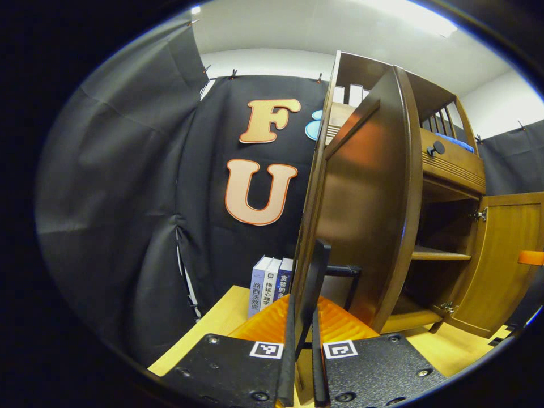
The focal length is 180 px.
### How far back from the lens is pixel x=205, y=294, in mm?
approximately 856mm

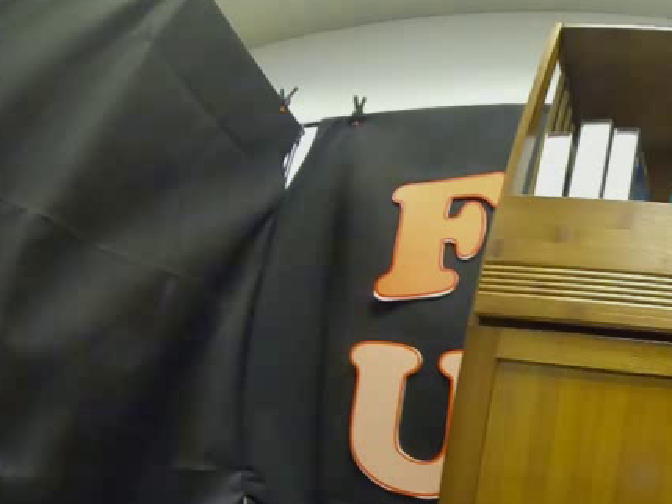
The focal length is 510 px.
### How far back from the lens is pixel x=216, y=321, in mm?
approximately 1039mm

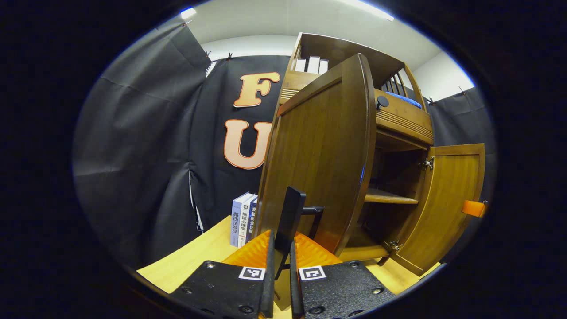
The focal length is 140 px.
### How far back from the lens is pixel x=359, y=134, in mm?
approximately 114mm

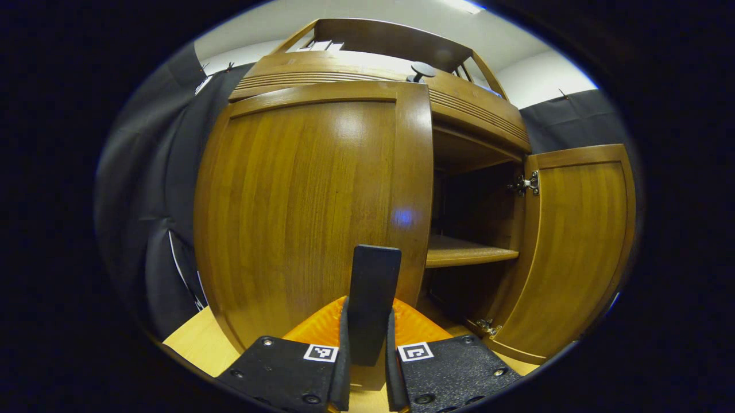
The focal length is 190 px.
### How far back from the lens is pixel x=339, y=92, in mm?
approximately 152mm

